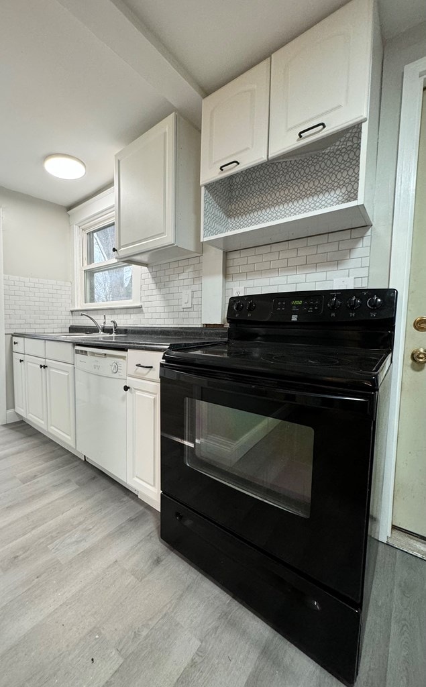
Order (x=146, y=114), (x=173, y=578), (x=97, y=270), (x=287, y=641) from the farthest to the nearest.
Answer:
(x=97, y=270) → (x=146, y=114) → (x=173, y=578) → (x=287, y=641)

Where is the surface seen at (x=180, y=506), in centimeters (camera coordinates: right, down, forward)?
(-14, 68, 112)

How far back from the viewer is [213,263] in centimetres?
181

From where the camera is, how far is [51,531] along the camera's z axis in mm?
1340

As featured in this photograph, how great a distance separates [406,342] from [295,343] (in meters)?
0.52

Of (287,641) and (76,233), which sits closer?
(287,641)

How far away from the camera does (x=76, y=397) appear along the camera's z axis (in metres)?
1.80

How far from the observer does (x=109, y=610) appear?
974 mm

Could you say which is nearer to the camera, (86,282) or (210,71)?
(210,71)

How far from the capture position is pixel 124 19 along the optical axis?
1.14 m

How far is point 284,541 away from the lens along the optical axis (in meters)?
0.81

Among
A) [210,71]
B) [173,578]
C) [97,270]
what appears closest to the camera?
[173,578]

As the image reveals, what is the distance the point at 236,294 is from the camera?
5.74 feet

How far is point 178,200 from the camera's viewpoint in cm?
168

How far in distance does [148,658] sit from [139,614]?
14 cm

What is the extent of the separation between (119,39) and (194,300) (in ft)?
4.44

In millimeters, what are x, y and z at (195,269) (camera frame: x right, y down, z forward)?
(-129, -548, 2002)

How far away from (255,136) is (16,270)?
107 inches

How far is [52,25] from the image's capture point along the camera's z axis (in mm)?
1246

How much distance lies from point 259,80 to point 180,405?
1555 millimetres

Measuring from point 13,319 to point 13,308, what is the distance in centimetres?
12

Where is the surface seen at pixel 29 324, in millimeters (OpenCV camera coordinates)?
(-1979, -207, 2928)

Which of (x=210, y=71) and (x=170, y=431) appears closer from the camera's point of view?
(x=170, y=431)
